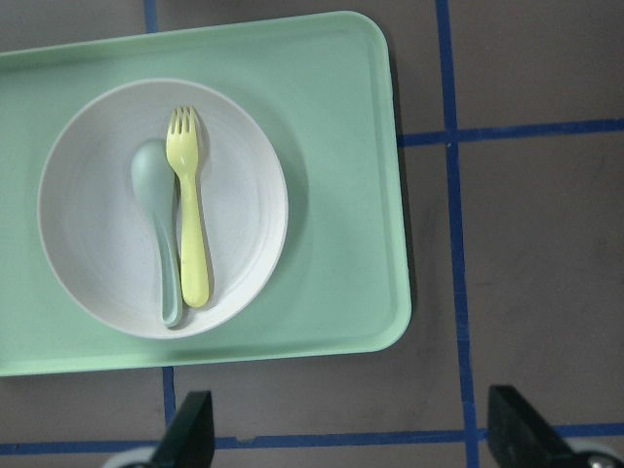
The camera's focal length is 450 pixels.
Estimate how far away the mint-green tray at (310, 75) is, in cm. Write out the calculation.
Real size: about 26.9 cm
Edge pixels: (183, 31), (207, 361)
Size in pixels = sqrt((207 - 183)^2 + (361 - 31)^2) = 331 px
Depth = focal length * real size / size in pixels = 450 * 26.9 / 331 = 36.6 cm
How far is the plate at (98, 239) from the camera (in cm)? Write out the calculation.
Real size: about 20.0 cm
Edge pixels: (162, 79), (162, 337)
Size in pixels = 337 - 79 = 258 px
Depth = focal length * real size / size in pixels = 450 * 20.0 / 258 = 34.9 cm
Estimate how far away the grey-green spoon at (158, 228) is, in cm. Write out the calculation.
Real size: about 14.8 cm
Edge pixels: (149, 141), (169, 327)
Size in pixels = sqrt((169 - 149)^2 + (327 - 141)^2) = 187 px
Depth = focal length * real size / size in pixels = 450 * 14.8 / 187 = 35.6 cm
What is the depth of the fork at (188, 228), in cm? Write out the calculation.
Real size: about 15.8 cm
Edge pixels: (179, 108), (194, 306)
Size in pixels = sqrt((194 - 179)^2 + (306 - 108)^2) = 199 px
Depth = focal length * real size / size in pixels = 450 * 15.8 / 199 = 35.7 cm
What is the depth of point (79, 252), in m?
0.368
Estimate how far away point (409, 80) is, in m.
0.360
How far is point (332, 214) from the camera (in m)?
0.365
